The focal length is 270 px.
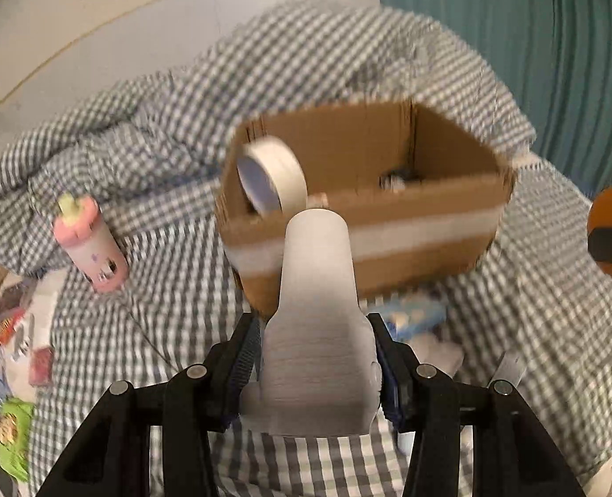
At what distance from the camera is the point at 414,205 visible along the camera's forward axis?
191 mm

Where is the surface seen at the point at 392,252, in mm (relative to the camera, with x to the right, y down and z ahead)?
(73, 3, 222)

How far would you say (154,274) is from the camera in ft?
1.187

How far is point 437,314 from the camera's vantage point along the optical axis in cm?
23.2

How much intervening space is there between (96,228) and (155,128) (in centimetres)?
17.0

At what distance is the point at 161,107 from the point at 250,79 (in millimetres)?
137

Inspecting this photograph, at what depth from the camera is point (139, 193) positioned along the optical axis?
0.384m

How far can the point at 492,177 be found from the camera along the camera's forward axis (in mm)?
190

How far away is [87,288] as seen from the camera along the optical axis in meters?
0.351

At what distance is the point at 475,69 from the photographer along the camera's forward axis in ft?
1.240

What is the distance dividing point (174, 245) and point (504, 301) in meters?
0.470

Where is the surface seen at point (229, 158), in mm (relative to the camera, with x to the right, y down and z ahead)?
(-75, -89, 250)

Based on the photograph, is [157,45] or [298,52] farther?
[157,45]

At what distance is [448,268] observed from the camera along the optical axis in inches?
10.19

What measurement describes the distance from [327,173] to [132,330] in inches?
14.01

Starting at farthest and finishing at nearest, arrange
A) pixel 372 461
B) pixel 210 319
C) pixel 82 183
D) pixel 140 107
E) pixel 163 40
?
pixel 163 40 → pixel 140 107 → pixel 82 183 → pixel 210 319 → pixel 372 461

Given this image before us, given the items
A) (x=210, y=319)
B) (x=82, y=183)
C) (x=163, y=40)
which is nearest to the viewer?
(x=210, y=319)

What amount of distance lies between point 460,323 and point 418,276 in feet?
0.245

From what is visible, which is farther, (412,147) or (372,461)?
(412,147)

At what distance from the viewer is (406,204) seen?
0.189 m

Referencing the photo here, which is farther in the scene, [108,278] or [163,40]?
[163,40]

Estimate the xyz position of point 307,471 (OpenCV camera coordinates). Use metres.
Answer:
(0.000, 0.187, 0.172)

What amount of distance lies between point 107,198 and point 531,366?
0.640 meters
